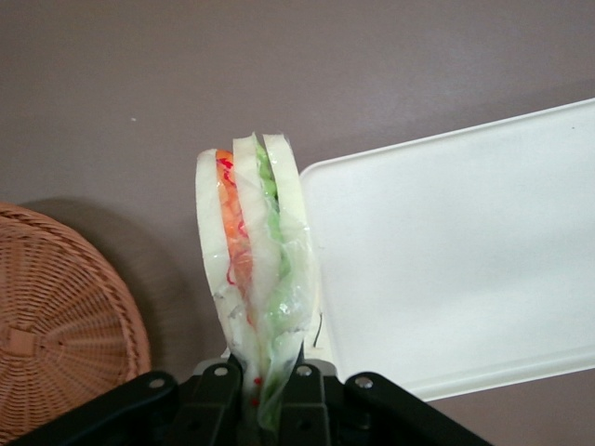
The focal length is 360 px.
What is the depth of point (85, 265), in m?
0.313
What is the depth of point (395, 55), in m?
0.345
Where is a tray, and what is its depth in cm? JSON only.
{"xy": [465, 251], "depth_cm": 36.3}
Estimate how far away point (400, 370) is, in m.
0.378
